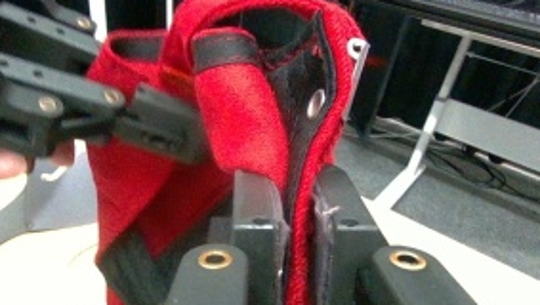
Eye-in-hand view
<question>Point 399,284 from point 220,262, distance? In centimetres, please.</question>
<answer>Approximately 3.0 centimetres.</answer>
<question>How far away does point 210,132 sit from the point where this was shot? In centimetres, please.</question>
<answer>Somewhere near 11.5 centimetres.</answer>
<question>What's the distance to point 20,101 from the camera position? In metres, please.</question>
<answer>It's roughly 0.120 metres from the lens.</answer>
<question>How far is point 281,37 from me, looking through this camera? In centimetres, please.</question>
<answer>Close to 163.8 centimetres.</answer>
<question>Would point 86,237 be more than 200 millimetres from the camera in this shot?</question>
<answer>Yep</answer>
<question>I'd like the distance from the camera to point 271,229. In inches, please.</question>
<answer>It's roughly 3.0 inches from the lens.</answer>
